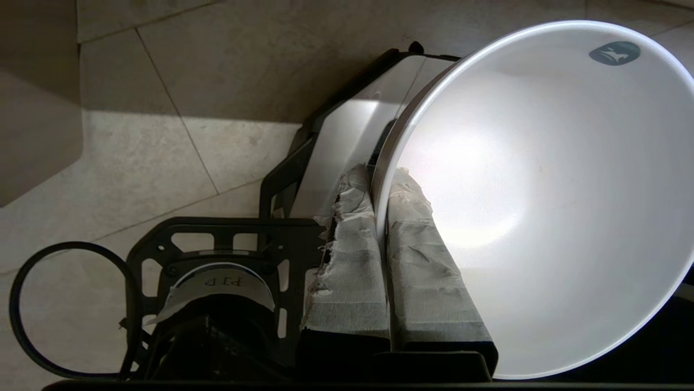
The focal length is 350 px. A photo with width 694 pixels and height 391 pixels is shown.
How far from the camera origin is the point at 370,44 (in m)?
0.723

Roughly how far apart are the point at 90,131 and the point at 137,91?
0.116m

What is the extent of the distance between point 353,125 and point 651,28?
879 millimetres

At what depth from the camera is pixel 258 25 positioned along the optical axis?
661 mm

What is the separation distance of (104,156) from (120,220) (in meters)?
0.135

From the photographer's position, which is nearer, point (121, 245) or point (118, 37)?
point (118, 37)

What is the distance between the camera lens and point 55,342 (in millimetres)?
791

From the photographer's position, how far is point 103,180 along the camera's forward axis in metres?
0.688

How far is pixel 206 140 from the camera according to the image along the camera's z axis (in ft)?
2.324

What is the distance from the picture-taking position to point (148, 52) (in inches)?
24.83

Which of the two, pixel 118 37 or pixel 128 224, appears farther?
pixel 128 224

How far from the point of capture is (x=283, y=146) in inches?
29.53

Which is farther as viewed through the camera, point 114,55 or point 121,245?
point 121,245

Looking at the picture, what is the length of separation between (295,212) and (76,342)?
2.187 feet

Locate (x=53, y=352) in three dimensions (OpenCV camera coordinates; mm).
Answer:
(-675, 351, 803)

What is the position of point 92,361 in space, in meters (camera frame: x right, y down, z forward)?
(-0.606, 0.383, 0.830)

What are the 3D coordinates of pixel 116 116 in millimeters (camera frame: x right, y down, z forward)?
(-431, -156, 654)

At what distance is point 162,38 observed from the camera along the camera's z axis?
629mm

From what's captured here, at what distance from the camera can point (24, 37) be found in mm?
436

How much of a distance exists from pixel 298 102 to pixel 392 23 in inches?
9.88

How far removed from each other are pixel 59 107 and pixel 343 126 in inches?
17.11
